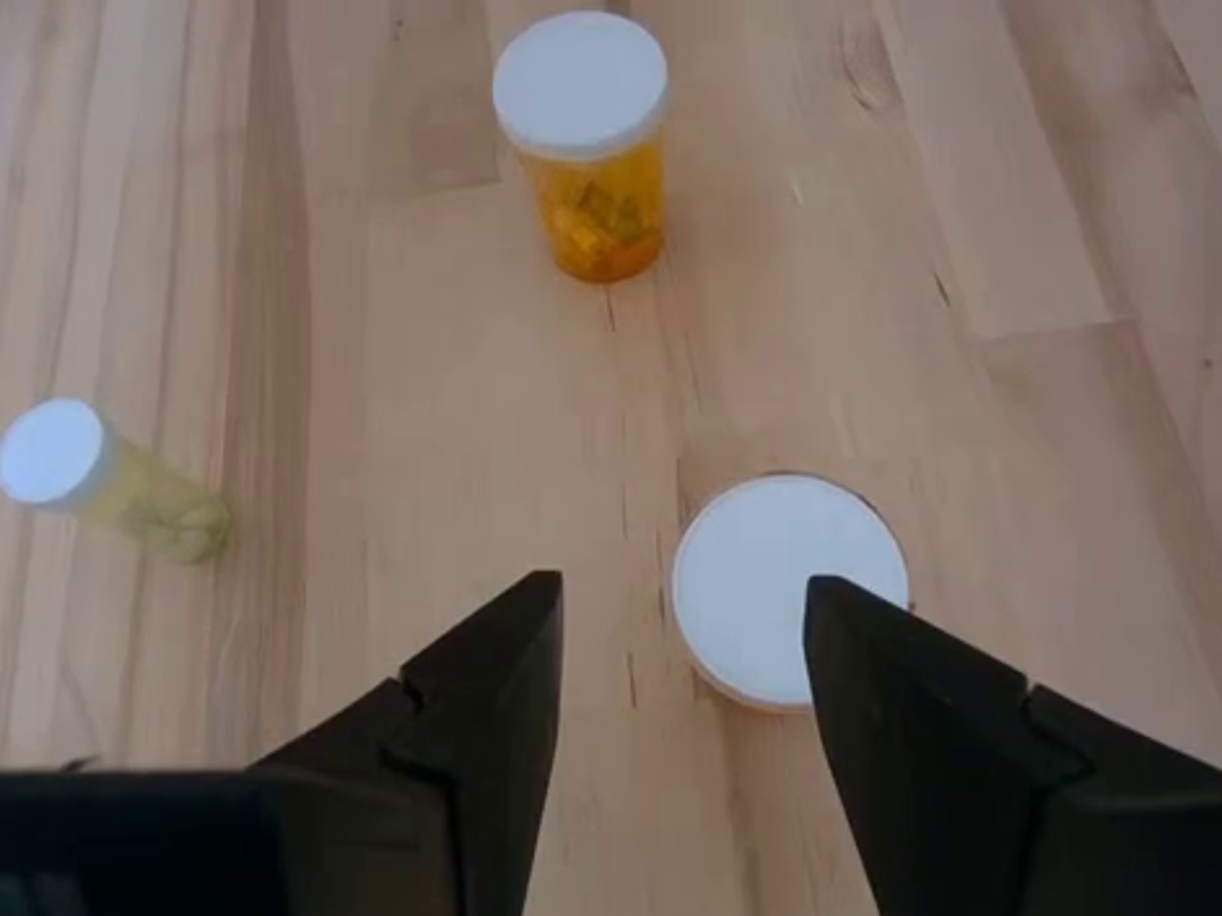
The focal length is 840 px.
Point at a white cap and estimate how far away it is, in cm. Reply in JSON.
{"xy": [579, 86], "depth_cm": 21.1}
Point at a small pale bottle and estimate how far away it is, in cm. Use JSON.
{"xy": [73, 468], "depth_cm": 19.1}
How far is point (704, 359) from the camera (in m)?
0.255
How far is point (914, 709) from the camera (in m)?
0.076
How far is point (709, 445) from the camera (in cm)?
24.5
